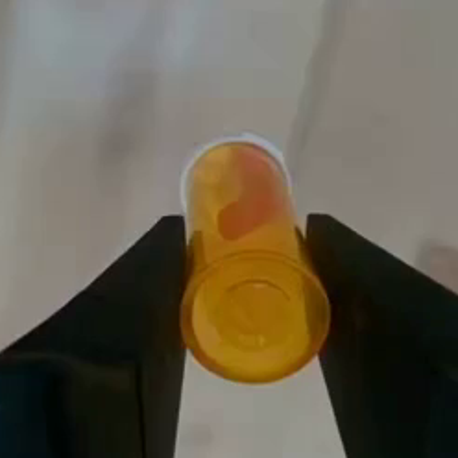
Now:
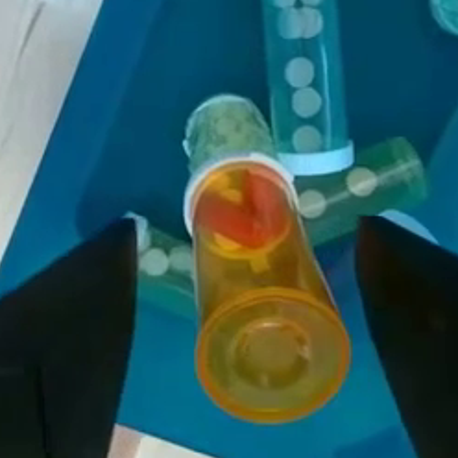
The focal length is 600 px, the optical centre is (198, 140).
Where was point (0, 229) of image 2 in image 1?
out of view
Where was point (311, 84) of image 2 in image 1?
out of view
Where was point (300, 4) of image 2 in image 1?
out of view
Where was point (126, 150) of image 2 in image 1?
out of view
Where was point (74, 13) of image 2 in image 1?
out of view
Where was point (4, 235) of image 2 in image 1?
out of view
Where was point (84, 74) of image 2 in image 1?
out of view
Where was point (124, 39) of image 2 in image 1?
out of view
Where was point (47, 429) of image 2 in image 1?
on the gripper
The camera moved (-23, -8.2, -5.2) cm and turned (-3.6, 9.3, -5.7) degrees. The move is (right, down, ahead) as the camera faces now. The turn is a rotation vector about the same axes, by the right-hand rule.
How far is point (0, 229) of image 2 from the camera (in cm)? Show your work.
Match in image 1: out of view, so can't triangulate
Depth ≈ 21.4 cm
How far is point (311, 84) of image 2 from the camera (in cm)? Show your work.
Match in image 1: out of view, so can't triangulate
Depth ≈ 18.4 cm
